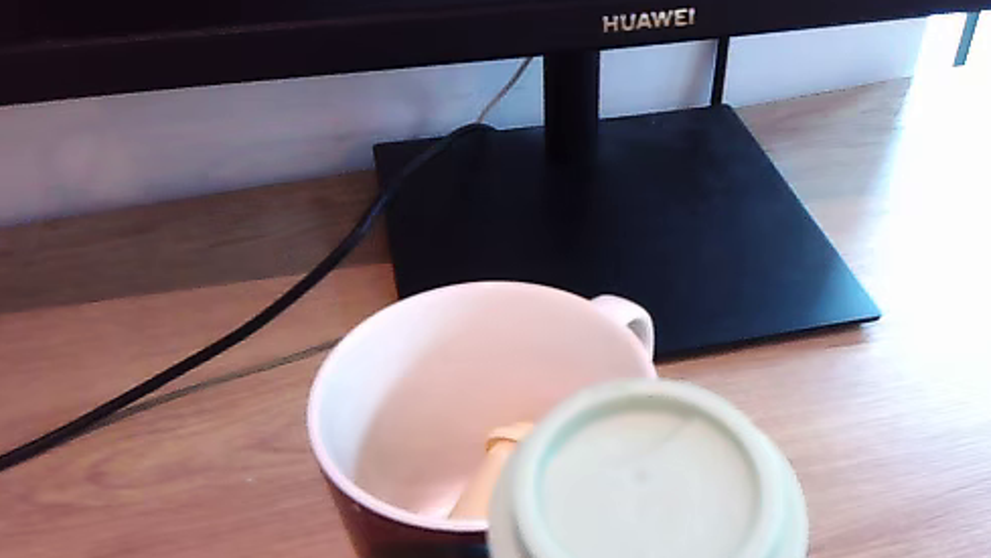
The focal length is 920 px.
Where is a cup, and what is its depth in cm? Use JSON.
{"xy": [456, 400], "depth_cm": 26.3}
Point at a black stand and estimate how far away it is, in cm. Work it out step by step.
Location: (629, 212)
Edge pixels: (438, 159), (838, 253)
Size in pixels = sqrt((838 - 438)^2 + (253 - 159)^2) = 411 px
True size ≈ 19.0 cm
Depth = focal length * true size / size in pixels = 920 * 19.0 / 411 = 42.5 cm
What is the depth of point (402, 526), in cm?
19.2
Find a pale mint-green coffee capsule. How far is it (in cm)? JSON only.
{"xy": [649, 524], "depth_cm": 9.7}
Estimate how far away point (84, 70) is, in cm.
26.6
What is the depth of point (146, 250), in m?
0.393
